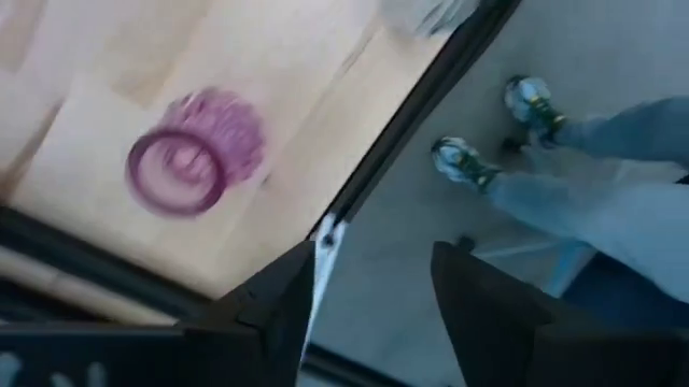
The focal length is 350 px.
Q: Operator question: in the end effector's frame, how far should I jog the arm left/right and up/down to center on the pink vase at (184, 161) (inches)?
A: Left by 3.0 in, up by 0.8 in.
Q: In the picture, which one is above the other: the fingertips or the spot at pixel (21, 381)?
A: The fingertips.
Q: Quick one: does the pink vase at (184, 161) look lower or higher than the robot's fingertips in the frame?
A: Higher.
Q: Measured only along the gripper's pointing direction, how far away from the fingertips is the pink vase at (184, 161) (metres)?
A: About 0.040 m.
